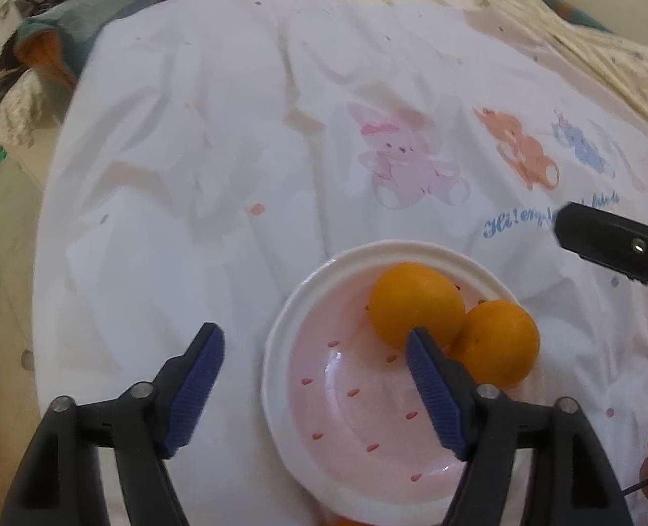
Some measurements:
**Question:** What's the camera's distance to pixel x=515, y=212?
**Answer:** The depth is 24.0 cm.

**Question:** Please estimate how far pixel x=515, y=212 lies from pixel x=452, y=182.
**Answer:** It comes to 6.9 cm.

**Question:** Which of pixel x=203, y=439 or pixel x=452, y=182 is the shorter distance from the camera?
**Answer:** Pixel x=203, y=439 is closest.

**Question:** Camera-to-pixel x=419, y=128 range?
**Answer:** Depth: 30.2 cm.

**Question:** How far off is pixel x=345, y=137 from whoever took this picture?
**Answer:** About 28.2 cm from the camera.

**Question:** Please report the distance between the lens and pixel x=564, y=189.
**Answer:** I'd say 27.2 cm.

